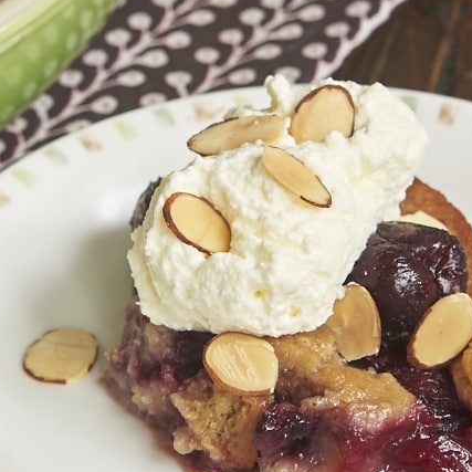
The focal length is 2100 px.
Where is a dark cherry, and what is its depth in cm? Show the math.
Pixel: (408, 274)
Opposite edges: (383, 345), (433, 228)
Span in the image = sqrt((433 - 383)**2 + (345 - 228)**2) = 127 px
Physical span ~ 2.4 cm
Depth = focal length * physical span / span in the image = 2100 * 2.4 / 127 = 39.7 cm
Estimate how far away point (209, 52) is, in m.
0.53
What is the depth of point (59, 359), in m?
0.42
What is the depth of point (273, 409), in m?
0.39
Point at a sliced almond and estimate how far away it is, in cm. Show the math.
Pixel: (237, 134)
Opposite edges: (188, 146), (285, 121)
Span in the image = sqrt((285 - 188)**2 + (146 - 121)**2) = 100 px
Physical span ~ 1.9 cm
Depth = focal length * physical span / span in the image = 2100 * 1.9 / 100 = 39.9 cm
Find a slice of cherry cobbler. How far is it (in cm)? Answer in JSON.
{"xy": [325, 320], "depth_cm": 39.2}
